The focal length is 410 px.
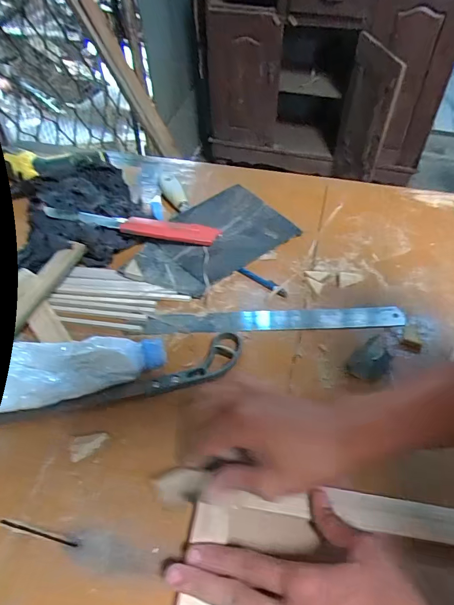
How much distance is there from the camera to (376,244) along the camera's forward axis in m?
0.576

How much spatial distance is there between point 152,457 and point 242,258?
0.942 ft

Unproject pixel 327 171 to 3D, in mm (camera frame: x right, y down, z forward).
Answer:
(475, -618, 1921)

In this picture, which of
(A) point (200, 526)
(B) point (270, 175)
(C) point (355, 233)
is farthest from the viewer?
(B) point (270, 175)

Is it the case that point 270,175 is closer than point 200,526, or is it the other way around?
point 200,526

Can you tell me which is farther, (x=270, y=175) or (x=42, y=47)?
(x=42, y=47)

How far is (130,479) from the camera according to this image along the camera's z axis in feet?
1.169

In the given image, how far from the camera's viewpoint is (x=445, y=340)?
458mm

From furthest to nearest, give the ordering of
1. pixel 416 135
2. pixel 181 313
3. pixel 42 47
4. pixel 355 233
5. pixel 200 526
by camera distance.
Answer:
pixel 416 135
pixel 42 47
pixel 355 233
pixel 181 313
pixel 200 526

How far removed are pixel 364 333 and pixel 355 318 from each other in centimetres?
2.5

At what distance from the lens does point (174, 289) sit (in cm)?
50.5

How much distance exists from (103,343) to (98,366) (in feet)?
0.083

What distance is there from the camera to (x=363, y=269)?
542 mm

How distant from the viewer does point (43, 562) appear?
1.031 feet

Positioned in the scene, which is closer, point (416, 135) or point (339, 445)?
point (339, 445)

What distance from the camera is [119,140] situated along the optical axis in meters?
1.548

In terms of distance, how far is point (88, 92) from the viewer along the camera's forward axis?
1.397 m

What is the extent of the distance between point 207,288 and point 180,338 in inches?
3.22

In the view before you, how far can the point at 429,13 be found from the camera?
1.405 metres

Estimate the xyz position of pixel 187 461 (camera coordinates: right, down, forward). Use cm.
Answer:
(-3.2, 13.1, 33.7)

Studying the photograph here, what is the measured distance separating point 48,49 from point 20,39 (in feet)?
0.243

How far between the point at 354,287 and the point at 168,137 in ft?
1.850

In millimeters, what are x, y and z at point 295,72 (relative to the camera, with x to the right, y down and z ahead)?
(299, -1001, 1776)
